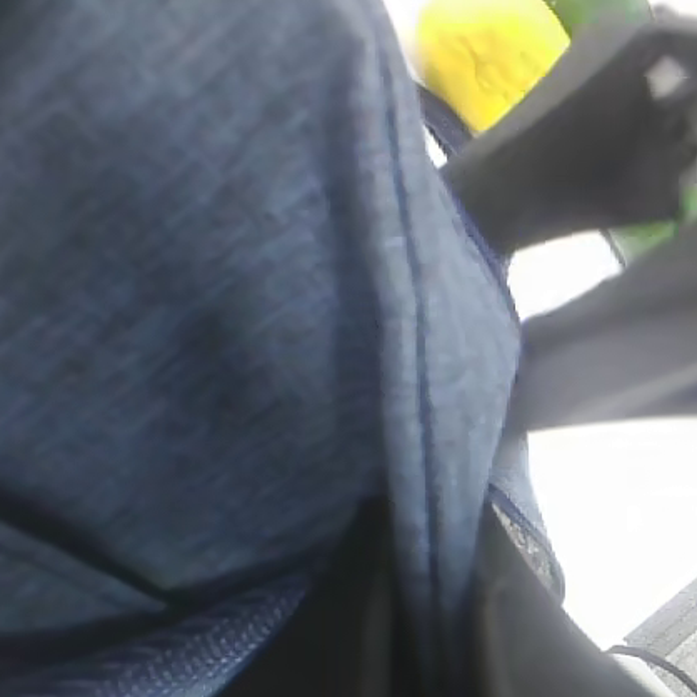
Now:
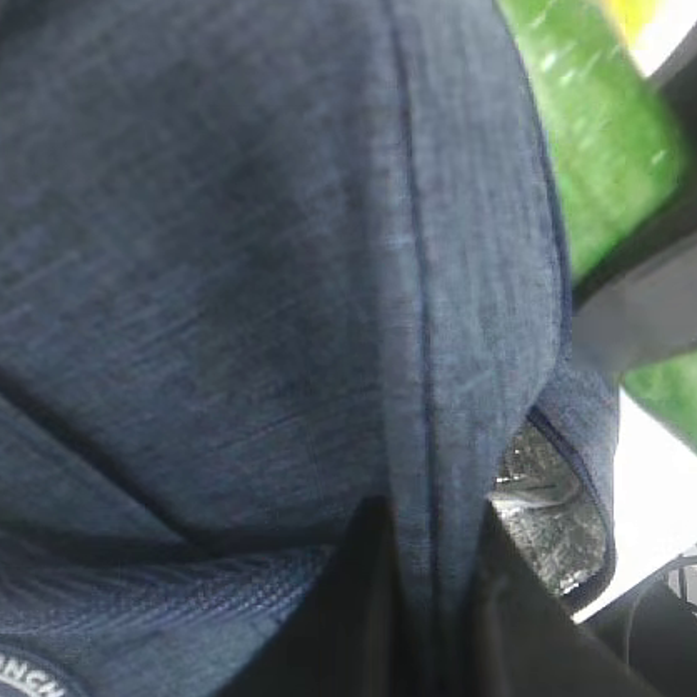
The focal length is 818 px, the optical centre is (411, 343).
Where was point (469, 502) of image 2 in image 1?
moved
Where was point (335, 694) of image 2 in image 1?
on the gripper
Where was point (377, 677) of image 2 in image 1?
on the gripper
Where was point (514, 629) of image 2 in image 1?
on the gripper
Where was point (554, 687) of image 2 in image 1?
on the gripper
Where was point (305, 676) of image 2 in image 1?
on the gripper
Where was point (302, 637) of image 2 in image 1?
on the gripper
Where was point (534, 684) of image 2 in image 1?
on the gripper
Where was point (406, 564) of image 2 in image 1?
on the gripper
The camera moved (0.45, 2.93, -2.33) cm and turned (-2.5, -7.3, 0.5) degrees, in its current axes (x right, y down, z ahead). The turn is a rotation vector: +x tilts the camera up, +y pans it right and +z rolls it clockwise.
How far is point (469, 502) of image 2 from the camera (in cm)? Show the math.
In image 1: it moved, so can't triangulate
Depth by eye ≈ 9.7 cm
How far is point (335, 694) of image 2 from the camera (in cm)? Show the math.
In image 1: it moves with the camera, so can't triangulate
Depth by eye ≈ 7.2 cm
